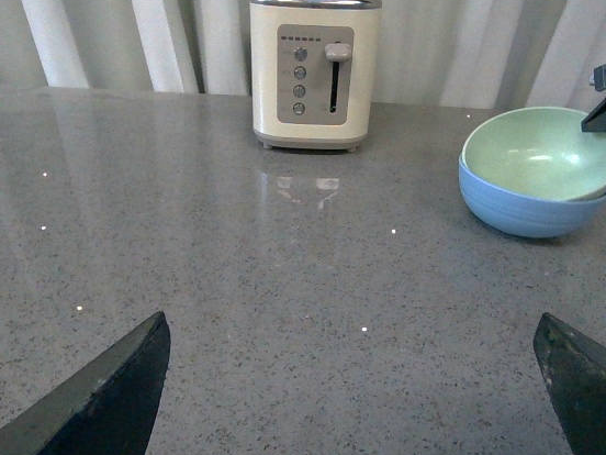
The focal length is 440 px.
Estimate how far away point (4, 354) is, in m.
0.28
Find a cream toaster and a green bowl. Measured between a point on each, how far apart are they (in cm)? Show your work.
Cream toaster: pixel (313, 29), depth ~ 47.7 cm
Green bowl: pixel (532, 152), depth ~ 45.5 cm
Offset in the image plane ~ 26.8 cm
Depth offset = 47.7 - 45.5 = 2.2 cm
Straight-line distance = sqrt(offset in the image plane**2 + depth offset**2) = sqrt(26.8**2 + 2.2**2) = 26.9 cm
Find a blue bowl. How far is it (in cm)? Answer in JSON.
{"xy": [523, 215], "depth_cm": 37.8}
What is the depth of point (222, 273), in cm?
35.6
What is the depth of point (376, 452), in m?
0.23
